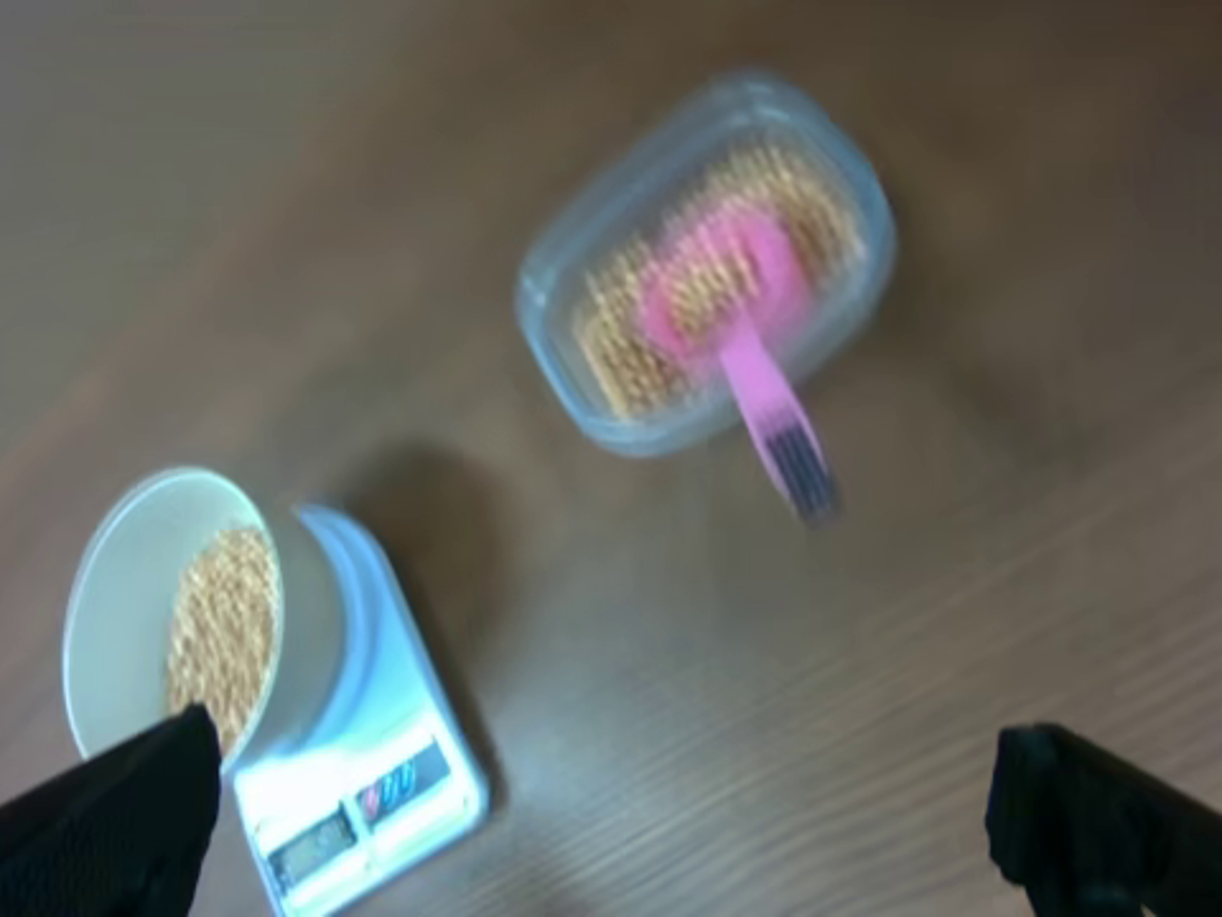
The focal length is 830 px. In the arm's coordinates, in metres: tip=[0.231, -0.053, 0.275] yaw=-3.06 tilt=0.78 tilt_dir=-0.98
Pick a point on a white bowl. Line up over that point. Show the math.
White bowl: pixel (182, 505)
Going straight down, the gripper lands at: (914, 684)
Offset right in the image: about -0.371 m
Offset up in the image: about 0.089 m
Image right, in the arm's axes = (cos(yaw), sin(yaw)) = (cos(-3.06), sin(-3.06)) = (-0.997, -0.082)
Image up, in the arm's axes = (-sin(yaw), cos(yaw)) = (0.082, -0.997)
Move = offset right * image right + offset up * image up = -0.371 * (-0.997, -0.082) + 0.089 * (0.082, -0.997) = (0.377, -0.058) m
Target = tip + move = (0.231, -0.053) + (0.377, -0.058) = (0.608, -0.111) m
Length of the move = sqrt(0.377^2 + (-0.058)^2) = 0.381 m
Lined up before moving (within 0.02 m)? 0.381 >= 0.02, so no
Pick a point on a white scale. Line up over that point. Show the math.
White scale: pixel (357, 801)
Going straight down, the gripper lands at: (914, 684)
Offset right in the image: about -0.288 m
Offset up in the image: about -0.068 m
Image right, in the arm's axes = (cos(yaw), sin(yaw)) = (cos(-3.06), sin(-3.06)) = (-0.997, -0.082)
Image up, in the arm's axes = (-sin(yaw), cos(yaw)) = (0.082, -0.997)
Move = offset right * image right + offset up * image up = -0.288 * (-0.997, -0.082) + (-0.068) * (0.082, -0.997) = (0.282, 0.091) m
Target = tip + move = (0.231, -0.053) + (0.282, 0.091) = (0.513, 0.038) m
Length of the move = sqrt(0.282^2 + 0.091^2) = 0.296 m
Lined up before moving (within 0.02 m)? 0.296 >= 0.02, so no
